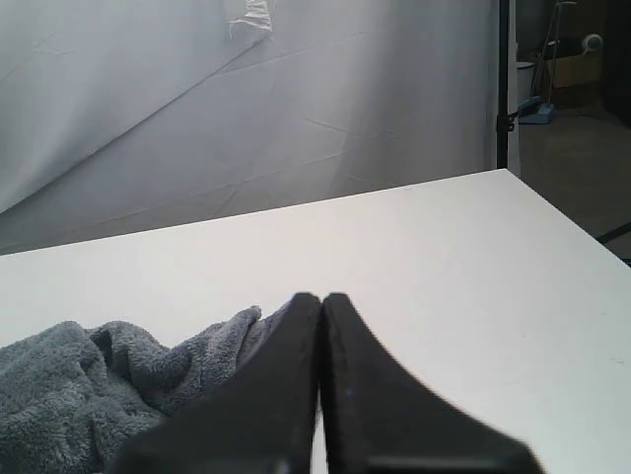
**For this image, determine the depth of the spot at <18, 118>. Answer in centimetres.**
105.4 cm

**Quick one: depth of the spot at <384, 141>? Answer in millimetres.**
1112 mm

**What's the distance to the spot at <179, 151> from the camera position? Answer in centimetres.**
110.1 cm

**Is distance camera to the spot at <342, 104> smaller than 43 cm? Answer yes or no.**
No

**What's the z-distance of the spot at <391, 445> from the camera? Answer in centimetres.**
5.5 cm

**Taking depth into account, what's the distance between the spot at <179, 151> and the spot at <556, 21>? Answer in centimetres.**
296.1 cm

